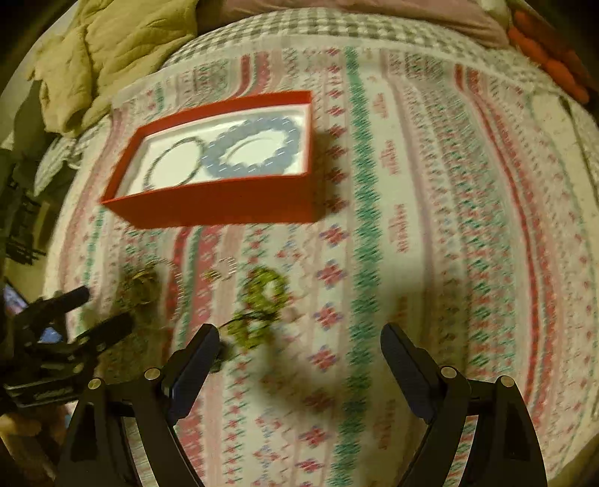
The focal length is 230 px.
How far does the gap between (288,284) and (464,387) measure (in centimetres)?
12.4

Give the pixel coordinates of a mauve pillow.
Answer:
(430, 10)

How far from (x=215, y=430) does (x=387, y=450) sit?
125mm

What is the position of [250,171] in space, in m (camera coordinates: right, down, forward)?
(-0.034, -0.062, 0.145)

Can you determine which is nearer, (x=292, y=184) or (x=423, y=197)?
(x=292, y=184)

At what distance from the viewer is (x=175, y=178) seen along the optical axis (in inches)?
6.15

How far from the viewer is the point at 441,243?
0.145m

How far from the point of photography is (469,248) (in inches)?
5.54

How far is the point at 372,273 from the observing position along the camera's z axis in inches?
5.89

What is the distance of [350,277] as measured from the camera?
0.152 m

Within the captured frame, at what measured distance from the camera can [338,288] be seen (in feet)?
0.498

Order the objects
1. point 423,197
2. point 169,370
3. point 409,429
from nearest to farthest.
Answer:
point 169,370 < point 409,429 < point 423,197

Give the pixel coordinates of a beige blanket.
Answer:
(112, 48)

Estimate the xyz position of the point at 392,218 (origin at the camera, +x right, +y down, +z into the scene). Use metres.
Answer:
(0.067, -0.033, 0.158)

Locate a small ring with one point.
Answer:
[226,267]

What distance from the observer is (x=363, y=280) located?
150 mm

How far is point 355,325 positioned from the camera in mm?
145

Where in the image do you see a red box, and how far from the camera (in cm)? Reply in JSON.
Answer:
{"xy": [224, 206], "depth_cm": 15.0}

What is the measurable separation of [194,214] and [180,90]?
276 millimetres

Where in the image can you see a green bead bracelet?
[262,303]

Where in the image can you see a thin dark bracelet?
[172,166]

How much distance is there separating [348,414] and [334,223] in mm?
134

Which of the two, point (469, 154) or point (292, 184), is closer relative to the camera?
point (292, 184)
